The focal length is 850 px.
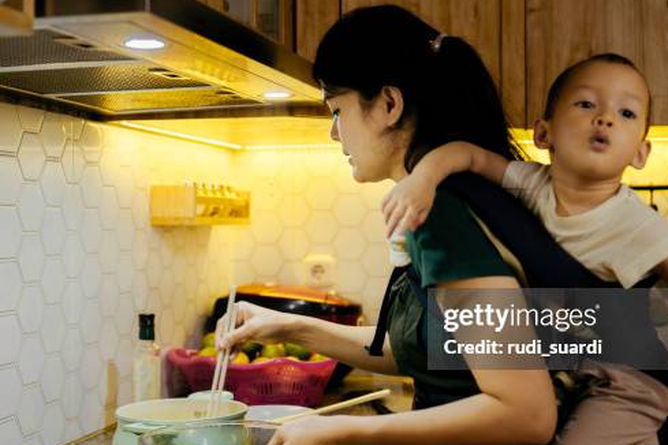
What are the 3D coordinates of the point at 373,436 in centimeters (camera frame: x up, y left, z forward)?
(-27, -5, 108)

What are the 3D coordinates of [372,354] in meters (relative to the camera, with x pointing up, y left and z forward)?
(-0.22, -0.06, 1.39)

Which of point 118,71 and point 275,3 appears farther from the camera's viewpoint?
point 275,3

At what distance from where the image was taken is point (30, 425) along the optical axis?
1642 millimetres

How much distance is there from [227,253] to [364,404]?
2.36 ft

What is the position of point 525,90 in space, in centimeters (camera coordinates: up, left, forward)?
(31, -44, 197)

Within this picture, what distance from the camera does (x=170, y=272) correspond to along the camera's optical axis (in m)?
2.22

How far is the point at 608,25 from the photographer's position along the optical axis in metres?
1.94

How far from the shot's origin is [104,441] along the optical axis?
1.79 m

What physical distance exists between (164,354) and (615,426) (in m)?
1.29

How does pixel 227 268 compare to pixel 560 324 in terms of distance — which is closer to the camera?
pixel 560 324

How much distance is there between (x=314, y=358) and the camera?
7.02 feet

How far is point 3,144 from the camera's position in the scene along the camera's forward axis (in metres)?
1.56

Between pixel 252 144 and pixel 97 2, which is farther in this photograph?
pixel 252 144

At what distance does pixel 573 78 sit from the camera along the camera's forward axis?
1209 millimetres

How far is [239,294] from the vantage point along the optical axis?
7.76 feet

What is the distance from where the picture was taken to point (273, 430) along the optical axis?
136 centimetres

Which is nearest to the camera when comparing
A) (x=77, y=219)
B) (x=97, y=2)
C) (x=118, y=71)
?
(x=97, y=2)

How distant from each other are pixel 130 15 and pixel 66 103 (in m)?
0.76

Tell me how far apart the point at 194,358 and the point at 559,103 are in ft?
3.77

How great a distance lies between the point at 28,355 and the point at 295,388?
0.62 meters

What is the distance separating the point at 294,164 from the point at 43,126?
98 centimetres

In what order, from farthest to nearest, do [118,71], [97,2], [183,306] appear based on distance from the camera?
[183,306] > [118,71] > [97,2]
